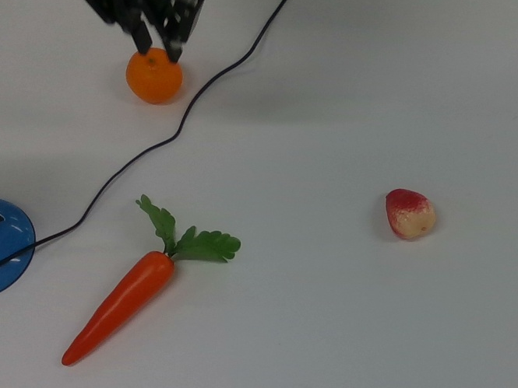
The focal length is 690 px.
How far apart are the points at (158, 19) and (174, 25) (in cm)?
2.8
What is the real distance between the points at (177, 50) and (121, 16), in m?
0.070
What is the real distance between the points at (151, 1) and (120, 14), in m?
0.046
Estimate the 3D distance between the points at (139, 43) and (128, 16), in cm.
4.5
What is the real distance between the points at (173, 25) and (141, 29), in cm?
4.8
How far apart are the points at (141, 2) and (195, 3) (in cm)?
5.3
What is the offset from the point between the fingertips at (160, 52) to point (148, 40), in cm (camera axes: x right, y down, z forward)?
-1.3, -1.3, -0.1
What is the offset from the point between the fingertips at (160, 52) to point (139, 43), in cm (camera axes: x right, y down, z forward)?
-1.7, -0.5, -2.1
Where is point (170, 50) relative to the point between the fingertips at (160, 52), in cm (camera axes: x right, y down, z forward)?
1.7, 0.4, -2.5
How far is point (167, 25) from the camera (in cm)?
73.7
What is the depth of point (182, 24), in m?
0.704
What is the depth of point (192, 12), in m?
0.685
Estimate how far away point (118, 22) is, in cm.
74.3
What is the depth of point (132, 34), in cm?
74.9
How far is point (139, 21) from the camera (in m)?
0.751
